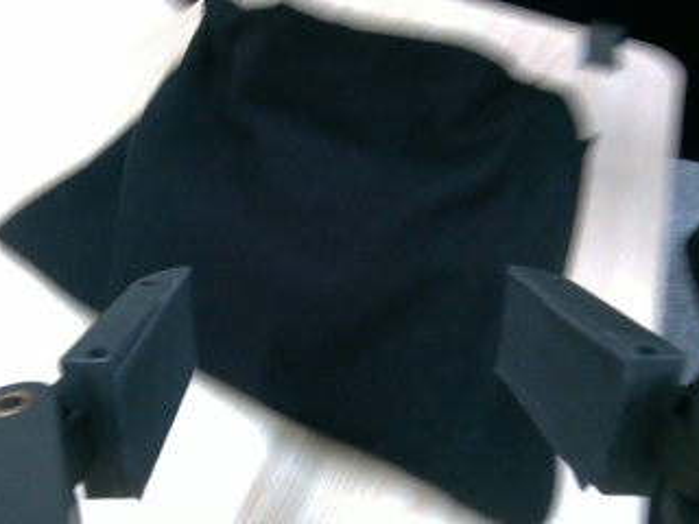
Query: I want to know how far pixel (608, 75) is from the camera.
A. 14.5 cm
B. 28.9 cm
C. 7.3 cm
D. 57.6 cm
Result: B
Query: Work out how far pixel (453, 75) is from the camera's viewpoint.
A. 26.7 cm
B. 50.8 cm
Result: A
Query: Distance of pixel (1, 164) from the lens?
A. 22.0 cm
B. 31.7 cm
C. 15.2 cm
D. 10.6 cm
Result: A
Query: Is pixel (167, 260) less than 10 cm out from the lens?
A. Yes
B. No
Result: B
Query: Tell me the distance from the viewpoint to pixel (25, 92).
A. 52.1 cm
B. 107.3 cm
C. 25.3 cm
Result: C
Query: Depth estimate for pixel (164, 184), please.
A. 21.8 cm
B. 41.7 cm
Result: A
